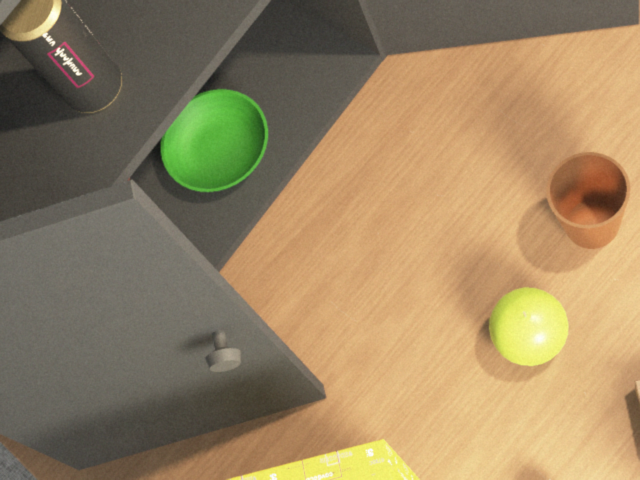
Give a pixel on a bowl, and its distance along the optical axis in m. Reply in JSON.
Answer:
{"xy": [215, 141], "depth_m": 1.350}

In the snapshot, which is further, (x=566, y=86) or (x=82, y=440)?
(x=566, y=86)

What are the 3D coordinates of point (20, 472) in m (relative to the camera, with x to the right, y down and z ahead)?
(-0.502, 0.390, 2.200)

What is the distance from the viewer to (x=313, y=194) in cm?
132.3

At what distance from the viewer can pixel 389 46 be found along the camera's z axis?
1338 millimetres

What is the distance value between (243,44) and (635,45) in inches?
15.88

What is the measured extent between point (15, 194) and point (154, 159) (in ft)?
0.932

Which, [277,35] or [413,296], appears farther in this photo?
[277,35]

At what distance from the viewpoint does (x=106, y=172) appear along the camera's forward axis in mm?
1083

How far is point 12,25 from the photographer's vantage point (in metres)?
0.990

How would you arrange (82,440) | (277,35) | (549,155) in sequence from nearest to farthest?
(82,440), (549,155), (277,35)

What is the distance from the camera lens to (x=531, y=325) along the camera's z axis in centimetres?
115.8

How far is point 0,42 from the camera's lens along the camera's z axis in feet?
3.787

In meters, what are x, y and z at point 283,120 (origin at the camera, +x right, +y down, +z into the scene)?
(-0.037, -0.122, 1.345)

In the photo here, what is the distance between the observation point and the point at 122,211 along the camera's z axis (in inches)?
31.24

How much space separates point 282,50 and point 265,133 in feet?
0.359

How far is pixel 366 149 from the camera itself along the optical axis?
132.7 cm

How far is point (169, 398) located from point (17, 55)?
1.073ft
